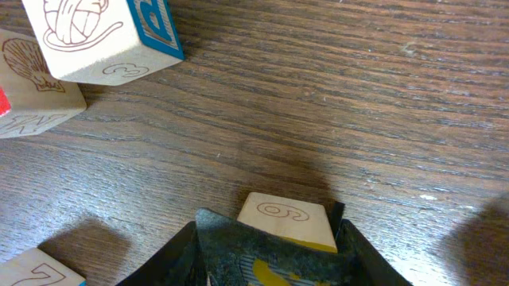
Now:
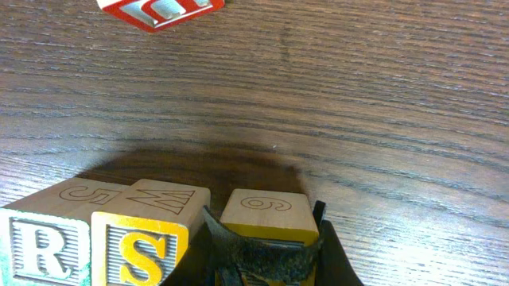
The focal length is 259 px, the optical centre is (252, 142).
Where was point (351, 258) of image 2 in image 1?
out of view
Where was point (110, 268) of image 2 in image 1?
out of view
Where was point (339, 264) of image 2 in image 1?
on the gripper
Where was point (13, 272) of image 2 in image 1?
out of view
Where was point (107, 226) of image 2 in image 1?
out of view
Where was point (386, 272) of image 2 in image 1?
out of view
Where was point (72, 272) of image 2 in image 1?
out of view
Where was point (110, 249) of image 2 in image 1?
out of view
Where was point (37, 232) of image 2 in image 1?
out of view
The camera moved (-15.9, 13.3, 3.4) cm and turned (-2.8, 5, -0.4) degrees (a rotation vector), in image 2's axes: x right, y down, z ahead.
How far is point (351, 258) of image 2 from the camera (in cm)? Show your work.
Match in image 1: out of view, so can't triangulate
Estimated depth ~ 11.1 cm
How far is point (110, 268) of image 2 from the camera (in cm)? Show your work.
Match in image 1: out of view, so can't triangulate
Estimated depth ~ 8.2 cm
